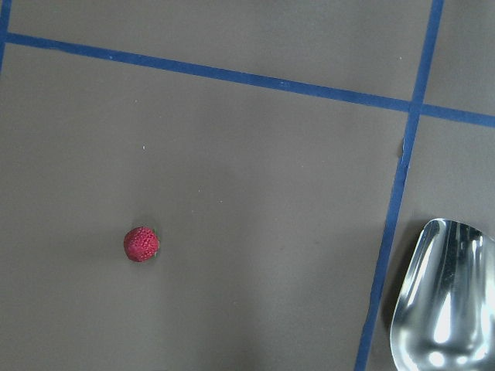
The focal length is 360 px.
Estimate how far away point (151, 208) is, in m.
0.340
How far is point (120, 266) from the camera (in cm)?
34.4
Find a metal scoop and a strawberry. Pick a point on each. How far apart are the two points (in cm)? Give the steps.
Metal scoop: at (442, 328), depth ≈ 31.2 cm
Strawberry: at (141, 243), depth ≈ 31.9 cm
Offset across the image ≈ 27.5 cm
Depth offset = 31.9 - 31.2 = 0.7 cm
Straight-line distance = √(offset across the image² + depth offset²) = √(27.5² + 0.7²) = 27.5 cm
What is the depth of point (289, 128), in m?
0.329
